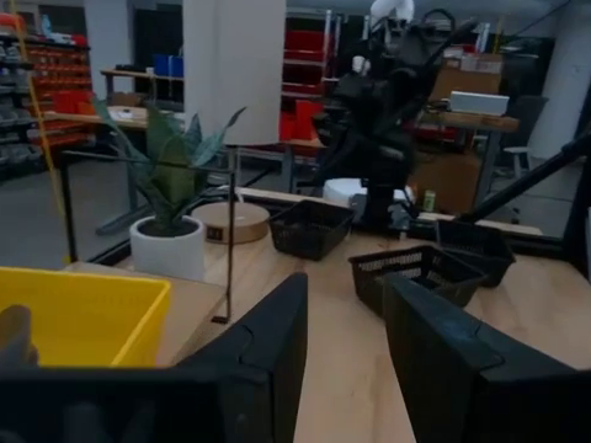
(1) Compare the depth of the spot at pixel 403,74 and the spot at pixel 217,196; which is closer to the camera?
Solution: the spot at pixel 403,74
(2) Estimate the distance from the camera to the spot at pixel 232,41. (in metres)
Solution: 0.60 metres
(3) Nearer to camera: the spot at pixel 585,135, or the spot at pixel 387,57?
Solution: the spot at pixel 387,57
